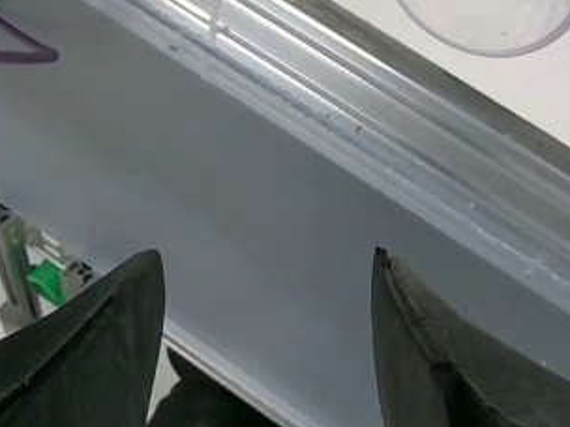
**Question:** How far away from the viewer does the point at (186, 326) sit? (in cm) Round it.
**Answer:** 78cm, roughly.

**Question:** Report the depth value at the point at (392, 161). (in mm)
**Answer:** Estimated at 403mm.

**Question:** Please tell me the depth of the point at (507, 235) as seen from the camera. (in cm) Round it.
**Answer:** Roughly 39cm.

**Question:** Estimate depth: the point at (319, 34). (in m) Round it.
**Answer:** Looks like 0.37m.

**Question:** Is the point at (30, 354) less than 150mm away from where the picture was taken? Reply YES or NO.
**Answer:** YES

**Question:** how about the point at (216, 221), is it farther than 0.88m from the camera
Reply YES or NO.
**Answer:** NO

